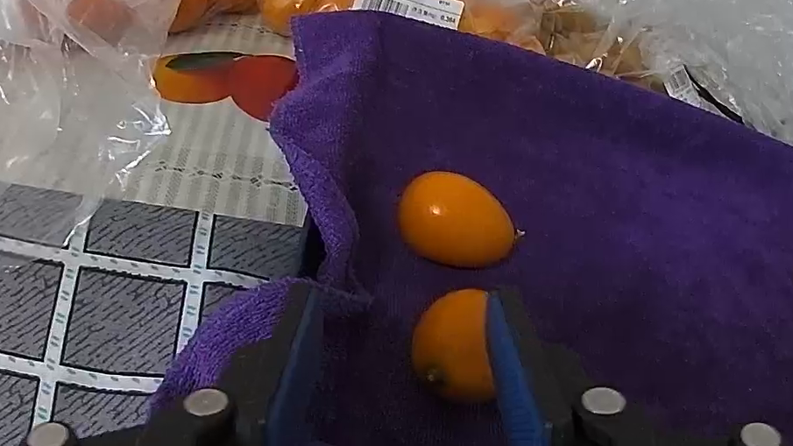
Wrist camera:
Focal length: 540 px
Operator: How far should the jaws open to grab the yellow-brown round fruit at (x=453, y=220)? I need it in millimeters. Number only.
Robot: 30
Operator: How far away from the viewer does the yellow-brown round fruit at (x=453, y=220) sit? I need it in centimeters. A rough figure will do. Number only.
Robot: 18
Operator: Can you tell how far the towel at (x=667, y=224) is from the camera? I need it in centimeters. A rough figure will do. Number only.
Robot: 24
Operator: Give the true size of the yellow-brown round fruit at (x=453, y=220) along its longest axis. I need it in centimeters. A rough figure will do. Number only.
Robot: 4
